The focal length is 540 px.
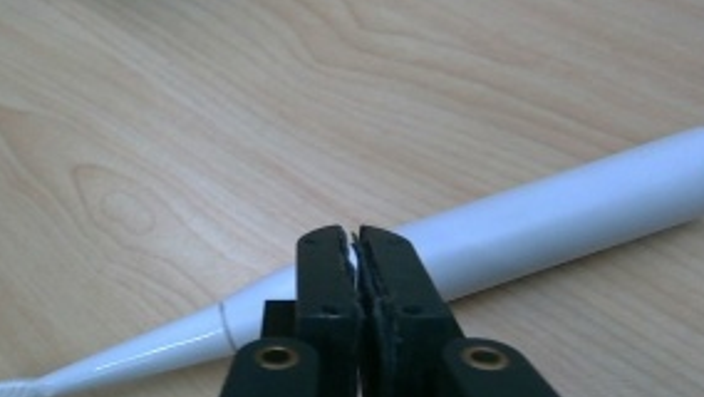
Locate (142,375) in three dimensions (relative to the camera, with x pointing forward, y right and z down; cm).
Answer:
(14.7, -6.0, 5.1)

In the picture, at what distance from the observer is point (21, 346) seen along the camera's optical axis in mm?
160

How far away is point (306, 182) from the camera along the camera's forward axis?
189 mm

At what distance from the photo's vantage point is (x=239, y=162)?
0.196 m

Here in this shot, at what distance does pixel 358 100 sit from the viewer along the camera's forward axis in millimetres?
209

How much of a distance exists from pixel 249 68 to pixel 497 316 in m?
0.136

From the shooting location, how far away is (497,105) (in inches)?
8.02

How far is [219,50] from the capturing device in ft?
0.747

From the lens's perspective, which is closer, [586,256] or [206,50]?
[586,256]

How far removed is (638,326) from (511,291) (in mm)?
35

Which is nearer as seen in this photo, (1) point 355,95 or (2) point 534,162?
(2) point 534,162

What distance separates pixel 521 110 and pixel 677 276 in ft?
0.244

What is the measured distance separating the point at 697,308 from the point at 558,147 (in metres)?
0.065

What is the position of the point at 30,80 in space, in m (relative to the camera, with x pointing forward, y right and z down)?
(0.225, -0.139, -0.051)

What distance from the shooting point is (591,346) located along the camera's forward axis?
15.4 centimetres

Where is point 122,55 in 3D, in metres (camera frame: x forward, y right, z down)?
(0.230, -0.100, -0.062)

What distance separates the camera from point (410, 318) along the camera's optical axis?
75 mm

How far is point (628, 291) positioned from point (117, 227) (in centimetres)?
16.5

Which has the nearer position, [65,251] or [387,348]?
[387,348]

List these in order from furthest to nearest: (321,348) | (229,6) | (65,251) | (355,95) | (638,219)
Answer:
(229,6), (355,95), (65,251), (638,219), (321,348)

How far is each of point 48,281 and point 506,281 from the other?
14.8cm

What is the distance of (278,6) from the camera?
0.241 meters

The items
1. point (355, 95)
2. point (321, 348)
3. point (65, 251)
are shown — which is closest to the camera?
point (321, 348)
